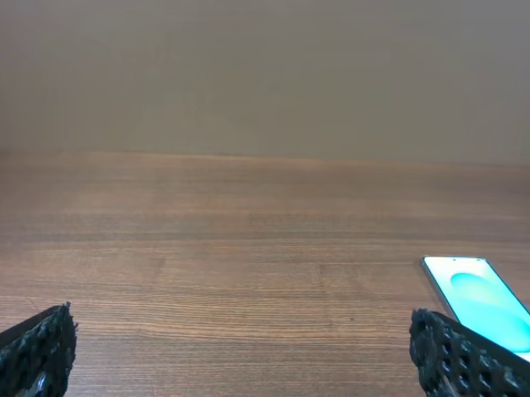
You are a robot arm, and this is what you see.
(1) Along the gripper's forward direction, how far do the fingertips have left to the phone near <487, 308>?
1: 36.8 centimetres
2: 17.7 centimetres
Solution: 2: 17.7 centimetres
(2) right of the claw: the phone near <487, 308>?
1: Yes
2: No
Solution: 1: Yes
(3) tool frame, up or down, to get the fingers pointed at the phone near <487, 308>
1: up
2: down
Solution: 2: down
